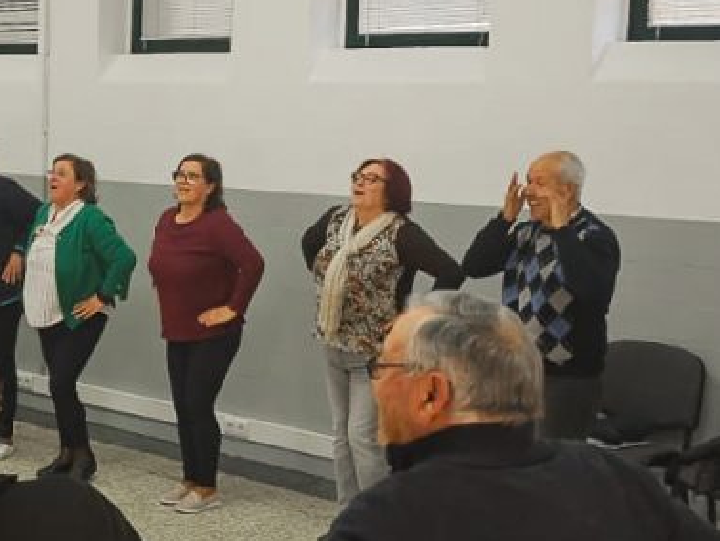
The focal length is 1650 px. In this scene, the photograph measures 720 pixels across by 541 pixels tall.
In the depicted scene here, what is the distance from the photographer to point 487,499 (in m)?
1.97

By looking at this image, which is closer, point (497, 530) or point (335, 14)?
point (497, 530)

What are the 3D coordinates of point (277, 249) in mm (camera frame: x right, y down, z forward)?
(-374, -96, 7589)

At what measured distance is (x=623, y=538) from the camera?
2.05m

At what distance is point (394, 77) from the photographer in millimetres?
7226

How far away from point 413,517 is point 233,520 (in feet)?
15.4

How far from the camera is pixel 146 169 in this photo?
321 inches

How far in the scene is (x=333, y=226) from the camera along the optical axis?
20.4 feet

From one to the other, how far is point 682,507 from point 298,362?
214 inches

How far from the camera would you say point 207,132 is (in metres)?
7.86

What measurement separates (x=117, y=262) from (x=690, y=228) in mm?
2237

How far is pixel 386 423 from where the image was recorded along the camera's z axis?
2.10 m

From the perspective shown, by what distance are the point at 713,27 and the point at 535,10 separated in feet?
2.12

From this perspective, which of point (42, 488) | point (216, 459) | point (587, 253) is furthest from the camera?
point (216, 459)

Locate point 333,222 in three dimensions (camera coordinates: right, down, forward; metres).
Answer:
(-0.11, -0.18, 6.25)

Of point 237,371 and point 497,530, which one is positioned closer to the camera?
point 497,530

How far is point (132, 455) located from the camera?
768 centimetres

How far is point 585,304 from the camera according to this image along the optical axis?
224 inches

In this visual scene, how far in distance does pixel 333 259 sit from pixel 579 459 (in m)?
4.06

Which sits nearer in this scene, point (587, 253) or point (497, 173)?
point (587, 253)

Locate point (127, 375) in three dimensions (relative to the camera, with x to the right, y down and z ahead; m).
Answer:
(-1.18, 0.53, 8.41)

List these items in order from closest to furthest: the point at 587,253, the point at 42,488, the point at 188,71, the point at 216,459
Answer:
1. the point at 42,488
2. the point at 587,253
3. the point at 216,459
4. the point at 188,71

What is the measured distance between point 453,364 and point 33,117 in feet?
22.5
